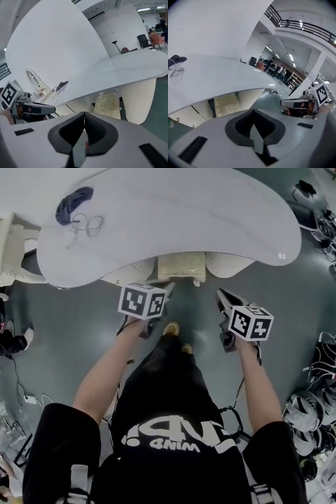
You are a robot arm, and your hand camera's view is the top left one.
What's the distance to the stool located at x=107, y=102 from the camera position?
Roughly 54.2 cm from the viewpoint.
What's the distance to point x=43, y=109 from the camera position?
Roughly 15.3 cm from the viewpoint.
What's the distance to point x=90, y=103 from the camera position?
Roughly 68.8 cm from the viewpoint.
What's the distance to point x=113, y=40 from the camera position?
Roughly 202.4 cm from the viewpoint.
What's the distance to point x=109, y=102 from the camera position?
Roughly 53.2 cm from the viewpoint.
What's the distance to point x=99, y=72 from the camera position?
Roughly 42.3 cm from the viewpoint.
